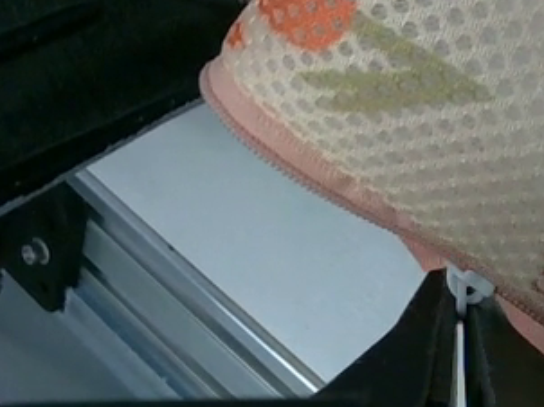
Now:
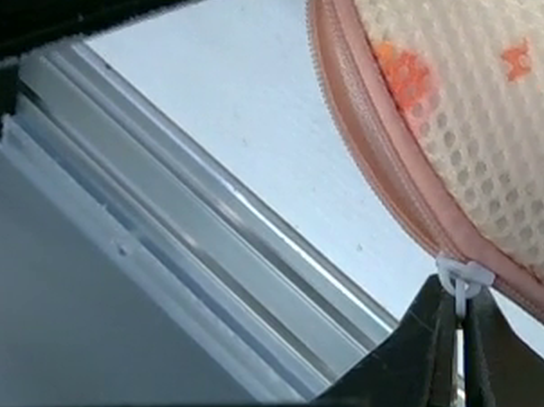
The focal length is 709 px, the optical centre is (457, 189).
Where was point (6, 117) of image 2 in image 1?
[69, 290]
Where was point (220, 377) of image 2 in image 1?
out of view
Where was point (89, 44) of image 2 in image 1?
[154, 228]
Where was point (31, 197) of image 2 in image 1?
[89, 362]
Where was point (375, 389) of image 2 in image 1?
on the gripper
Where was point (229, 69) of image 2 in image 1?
[293, 260]
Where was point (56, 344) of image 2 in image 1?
out of view
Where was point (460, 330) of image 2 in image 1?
on the gripper
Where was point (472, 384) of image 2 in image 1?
on the gripper
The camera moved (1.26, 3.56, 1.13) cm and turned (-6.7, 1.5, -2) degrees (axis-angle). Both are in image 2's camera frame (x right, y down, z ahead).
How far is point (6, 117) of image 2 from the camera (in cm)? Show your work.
In image 1: (69, 290)
Lens distortion: small
Without the rotation = (69, 290) rotated by (6.7, -1.5, 2) degrees = (46, 193)
Disparity in y = 193 - 117 = 76 px
Pixels from centre = 193 - 189 = 4 px
Depth = (focal length * move down - pixels from centre * move ahead) / disparity = (709 * 3.56 - 4 * 1.13) / 76 = (2524.04 - 4.52) / 76 = 2519.52 / 76 = 33.2 cm
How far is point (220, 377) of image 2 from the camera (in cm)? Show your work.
In image 1: out of view, so can't triangulate
Estimated depth ≈ 32.2 cm
